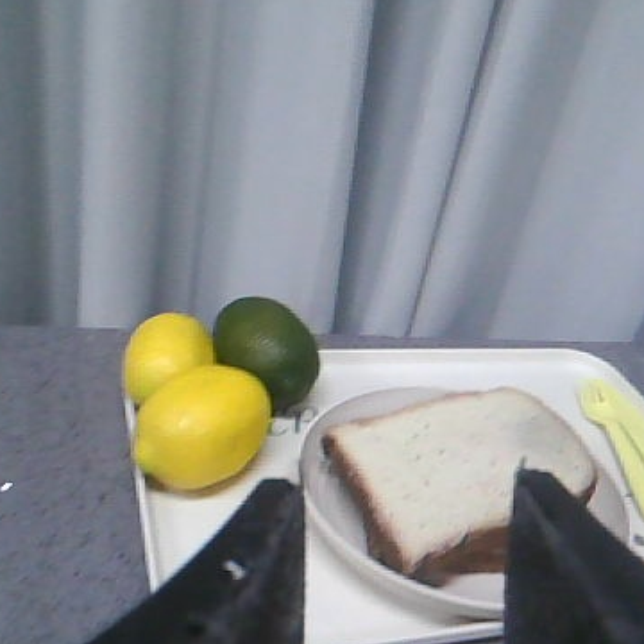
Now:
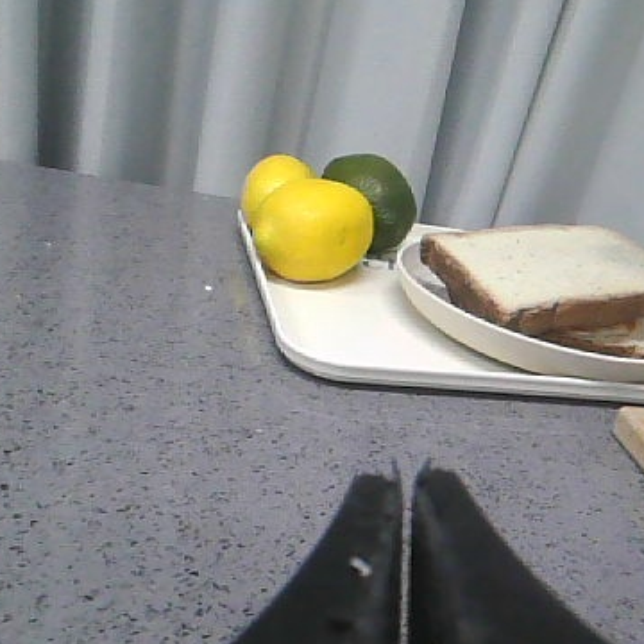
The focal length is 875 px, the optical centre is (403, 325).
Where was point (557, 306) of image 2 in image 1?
[466, 539]
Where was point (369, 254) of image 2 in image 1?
[272, 413]
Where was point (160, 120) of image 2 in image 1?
[33, 248]
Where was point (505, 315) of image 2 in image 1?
[409, 566]
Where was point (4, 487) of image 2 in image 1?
out of view
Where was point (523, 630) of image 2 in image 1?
on the gripper
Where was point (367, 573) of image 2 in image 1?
on the gripper
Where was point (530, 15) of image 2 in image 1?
[439, 116]
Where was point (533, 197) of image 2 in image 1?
[455, 289]
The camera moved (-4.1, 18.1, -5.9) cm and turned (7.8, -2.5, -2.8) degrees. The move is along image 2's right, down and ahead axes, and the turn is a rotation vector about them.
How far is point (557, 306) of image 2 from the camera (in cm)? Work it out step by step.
Same point in image 1: (466, 539)
Lens distortion: small
With the camera's turn undone = (466, 539) rotated by (-7.8, 2.5, 2.8) degrees = (494, 676)
Parallax in y = 676 − 306 = 370 px
Pixels from centre = 676 − 325 = 351 px
Depth = (focal length × move down − pixels from centre × move ahead) / parallax = (875 × 18.1 − 351 × (-5.9)) / 370 = (15837.5 − (-2070.9)) / 370 = 17908.4 / 370 = 48.4 cm
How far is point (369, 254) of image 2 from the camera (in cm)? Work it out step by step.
Same point in image 1: (272, 413)
Lens distortion: small
With the camera's turn undone = (272, 413) rotated by (-7.8, 2.5, 2.8) degrees = (301, 529)
Parallax in y = 529 − 254 = 275 px
Pixels from centre = 529 − 325 = 204 px
Depth = (focal length × move down − pixels from centre × move ahead) / parallax = (875 × 18.1 − 204 × (-5.9)) / 275 = (15837.5 − (-1203.6)) / 275 = 17041.1 / 275 = 62.0 cm
